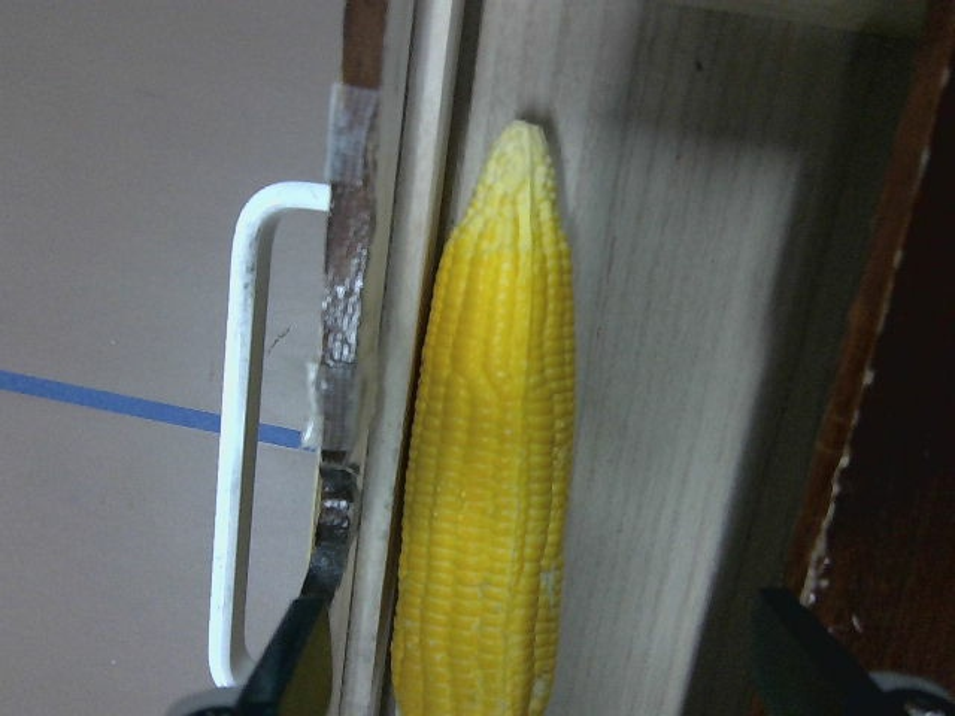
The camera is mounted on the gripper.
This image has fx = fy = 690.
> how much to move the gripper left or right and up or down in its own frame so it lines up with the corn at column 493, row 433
1.0 centimetres left and 4.0 centimetres up.
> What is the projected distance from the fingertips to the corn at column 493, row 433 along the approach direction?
0.5 centimetres forward.
